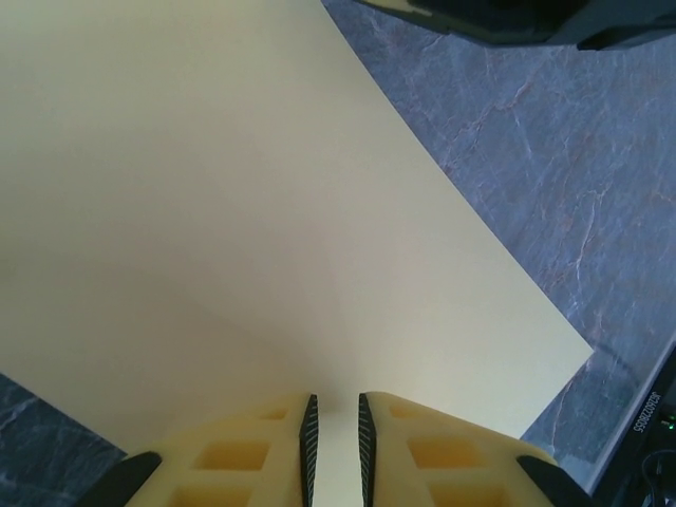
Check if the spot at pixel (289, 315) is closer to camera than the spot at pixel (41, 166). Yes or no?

no

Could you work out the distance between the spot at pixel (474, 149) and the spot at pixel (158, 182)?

roughly 0.107 m

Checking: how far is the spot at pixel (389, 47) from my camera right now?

roughly 0.114 m

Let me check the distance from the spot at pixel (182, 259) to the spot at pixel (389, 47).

roughly 0.080 m

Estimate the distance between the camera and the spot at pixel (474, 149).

roughly 0.144 m

